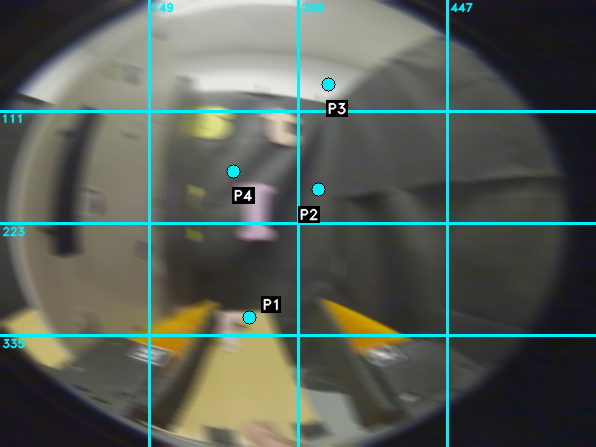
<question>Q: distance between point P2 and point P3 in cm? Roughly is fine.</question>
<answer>99cm</answer>
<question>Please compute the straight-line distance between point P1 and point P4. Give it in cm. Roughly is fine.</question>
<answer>81cm</answer>
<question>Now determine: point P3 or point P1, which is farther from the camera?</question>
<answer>Point P3</answer>
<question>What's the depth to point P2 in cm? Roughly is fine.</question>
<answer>95cm</answer>
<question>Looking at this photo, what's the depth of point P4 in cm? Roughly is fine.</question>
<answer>89cm</answer>
